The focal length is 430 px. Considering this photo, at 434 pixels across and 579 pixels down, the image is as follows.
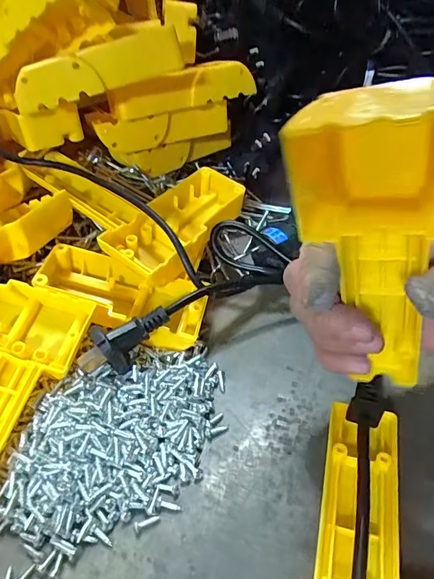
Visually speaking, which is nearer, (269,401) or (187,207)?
(269,401)

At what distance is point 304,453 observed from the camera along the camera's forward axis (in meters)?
0.24

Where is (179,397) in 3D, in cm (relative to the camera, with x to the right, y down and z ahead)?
(-2.3, 6.5, 26.0)

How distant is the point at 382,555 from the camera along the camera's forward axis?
0.19 metres

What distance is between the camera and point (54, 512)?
0.22 meters

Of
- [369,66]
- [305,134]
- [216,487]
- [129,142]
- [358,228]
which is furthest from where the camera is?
[369,66]

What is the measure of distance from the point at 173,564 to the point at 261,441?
0.251ft

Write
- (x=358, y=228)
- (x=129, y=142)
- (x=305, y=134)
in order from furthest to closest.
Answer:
(x=129, y=142)
(x=358, y=228)
(x=305, y=134)

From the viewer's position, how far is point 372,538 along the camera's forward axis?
0.19m

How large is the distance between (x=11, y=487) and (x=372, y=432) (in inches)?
7.59

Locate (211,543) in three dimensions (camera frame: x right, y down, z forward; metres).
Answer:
(-0.003, 0.125, 0.211)

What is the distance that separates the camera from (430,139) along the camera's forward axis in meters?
0.14

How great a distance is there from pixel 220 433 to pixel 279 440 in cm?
3.4

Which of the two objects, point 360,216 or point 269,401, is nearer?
point 360,216

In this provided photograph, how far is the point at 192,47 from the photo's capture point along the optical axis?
352 millimetres

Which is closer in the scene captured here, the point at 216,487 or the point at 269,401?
the point at 216,487

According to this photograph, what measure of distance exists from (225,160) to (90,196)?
0.624 ft

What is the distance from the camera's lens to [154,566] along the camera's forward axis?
20.7 cm

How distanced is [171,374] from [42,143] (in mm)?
190

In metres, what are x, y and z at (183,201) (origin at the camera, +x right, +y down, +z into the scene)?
(-0.026, -0.070, 0.339)

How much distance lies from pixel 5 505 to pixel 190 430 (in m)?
0.10

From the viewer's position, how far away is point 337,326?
0.18 meters

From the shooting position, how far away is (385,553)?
18.7 cm
